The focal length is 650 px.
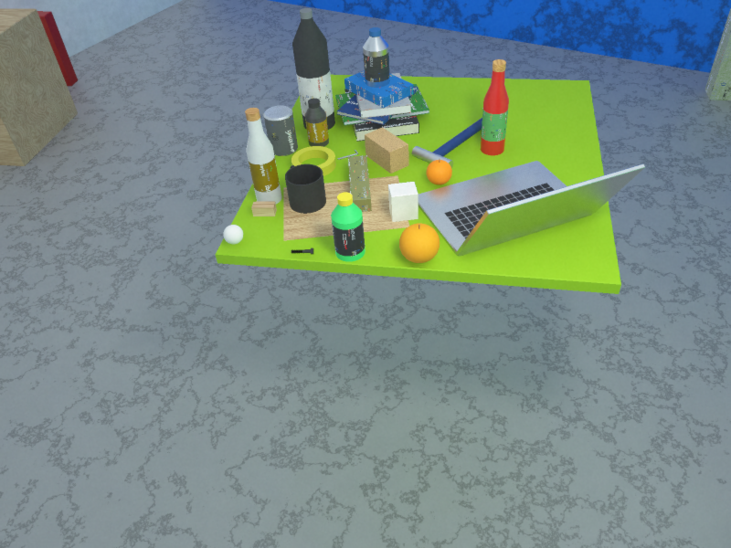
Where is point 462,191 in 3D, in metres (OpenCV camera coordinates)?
(0.225, -0.191, 1.497)

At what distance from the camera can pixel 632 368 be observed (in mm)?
2201

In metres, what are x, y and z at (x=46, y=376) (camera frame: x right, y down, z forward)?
(-1.153, 0.371, 2.333)

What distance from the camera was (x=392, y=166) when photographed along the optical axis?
1.578 metres

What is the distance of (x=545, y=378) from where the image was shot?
2.192m

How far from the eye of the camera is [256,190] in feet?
4.929

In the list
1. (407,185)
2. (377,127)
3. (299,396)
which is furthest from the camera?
(299,396)

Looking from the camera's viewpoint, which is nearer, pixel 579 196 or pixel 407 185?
pixel 579 196

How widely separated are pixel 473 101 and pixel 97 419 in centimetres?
159.6

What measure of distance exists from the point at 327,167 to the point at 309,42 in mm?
315

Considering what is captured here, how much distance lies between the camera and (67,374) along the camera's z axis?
233.7 centimetres

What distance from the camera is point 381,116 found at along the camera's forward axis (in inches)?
67.05

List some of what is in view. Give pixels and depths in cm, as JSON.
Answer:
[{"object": "box", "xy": [360, 182], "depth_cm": 150.8}, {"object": "bottle", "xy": [316, 124], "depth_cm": 165.3}]

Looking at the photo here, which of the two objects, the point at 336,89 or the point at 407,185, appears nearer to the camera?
the point at 407,185

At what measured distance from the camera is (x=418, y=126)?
1.711 metres

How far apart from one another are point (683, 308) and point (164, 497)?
1919 millimetres

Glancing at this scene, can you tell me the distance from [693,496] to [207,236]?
6.897 feet

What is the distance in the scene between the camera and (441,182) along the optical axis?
151.6 cm
